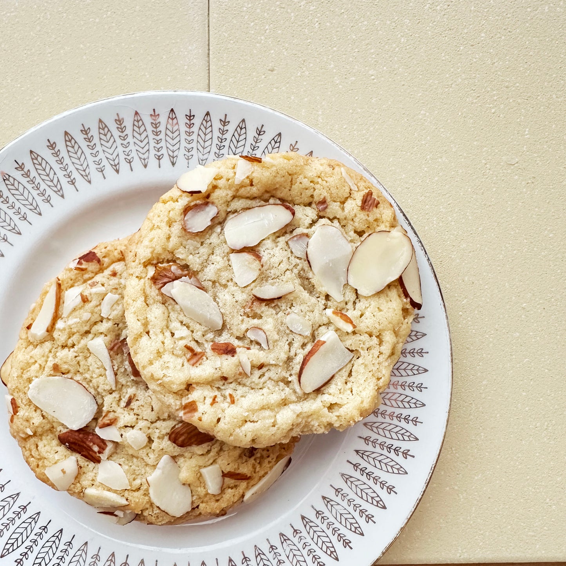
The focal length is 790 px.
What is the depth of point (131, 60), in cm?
26.7
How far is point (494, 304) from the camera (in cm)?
26.8
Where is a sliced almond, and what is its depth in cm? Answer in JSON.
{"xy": [330, 259], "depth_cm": 22.5}
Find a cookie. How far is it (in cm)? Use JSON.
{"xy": [115, 411], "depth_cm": 22.9}
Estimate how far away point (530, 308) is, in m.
0.270
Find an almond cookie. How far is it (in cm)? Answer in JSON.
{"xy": [269, 298], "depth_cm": 22.2}
